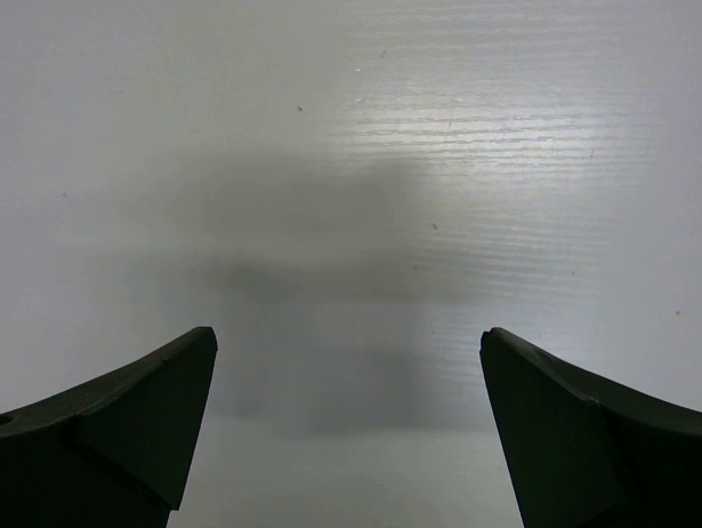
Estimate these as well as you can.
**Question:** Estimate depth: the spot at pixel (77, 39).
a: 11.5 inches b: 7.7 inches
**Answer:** b

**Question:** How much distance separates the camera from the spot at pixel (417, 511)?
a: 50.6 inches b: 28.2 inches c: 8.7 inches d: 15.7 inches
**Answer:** c

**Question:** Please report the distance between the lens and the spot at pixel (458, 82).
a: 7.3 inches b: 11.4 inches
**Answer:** a

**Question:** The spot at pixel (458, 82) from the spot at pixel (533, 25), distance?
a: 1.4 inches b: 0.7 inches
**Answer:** a

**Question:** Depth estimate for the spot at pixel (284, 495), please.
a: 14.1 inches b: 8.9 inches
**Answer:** b

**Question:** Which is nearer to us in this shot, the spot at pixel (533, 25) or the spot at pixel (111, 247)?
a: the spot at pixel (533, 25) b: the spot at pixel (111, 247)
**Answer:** a

